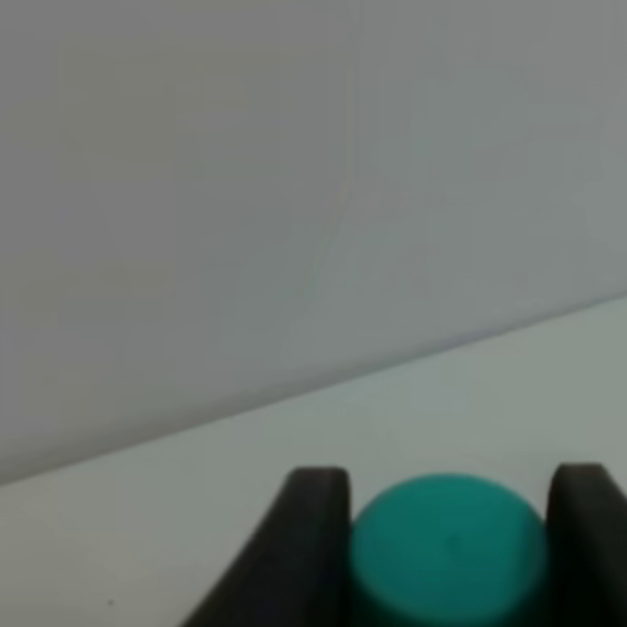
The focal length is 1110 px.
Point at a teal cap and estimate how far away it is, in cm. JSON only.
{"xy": [450, 554], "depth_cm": 10.7}
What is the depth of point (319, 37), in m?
0.342
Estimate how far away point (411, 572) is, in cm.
10.5
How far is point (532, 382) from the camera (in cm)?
40.8
